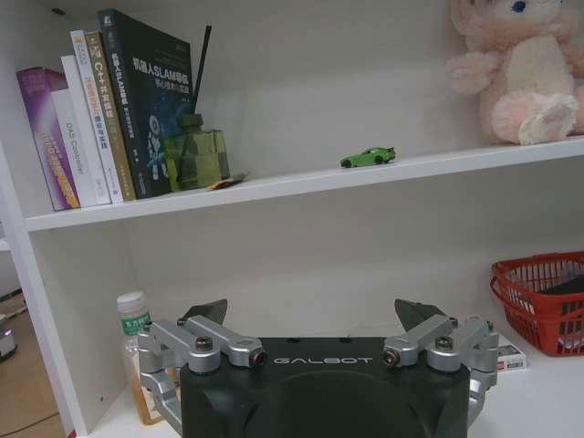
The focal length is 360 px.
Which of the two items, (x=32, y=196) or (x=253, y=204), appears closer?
(x=32, y=196)

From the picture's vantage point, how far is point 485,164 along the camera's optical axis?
0.45 m

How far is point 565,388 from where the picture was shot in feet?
1.67

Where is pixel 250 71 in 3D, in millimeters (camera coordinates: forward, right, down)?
(663, -80, -282)

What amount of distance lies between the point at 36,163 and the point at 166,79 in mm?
236

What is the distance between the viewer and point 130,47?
1.658 ft

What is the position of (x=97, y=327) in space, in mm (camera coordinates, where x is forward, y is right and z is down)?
(610, -336, 177)

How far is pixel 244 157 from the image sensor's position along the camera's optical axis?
694 millimetres

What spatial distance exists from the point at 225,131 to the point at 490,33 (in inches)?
18.62

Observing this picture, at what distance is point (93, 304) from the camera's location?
61.0 centimetres

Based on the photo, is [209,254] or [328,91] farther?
[209,254]

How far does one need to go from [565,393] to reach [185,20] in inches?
33.58

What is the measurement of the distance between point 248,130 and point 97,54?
0.27m

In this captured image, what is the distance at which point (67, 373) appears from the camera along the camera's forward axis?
532 mm

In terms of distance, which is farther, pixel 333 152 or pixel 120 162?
pixel 333 152

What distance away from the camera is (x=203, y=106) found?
680mm

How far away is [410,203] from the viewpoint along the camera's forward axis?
697 mm
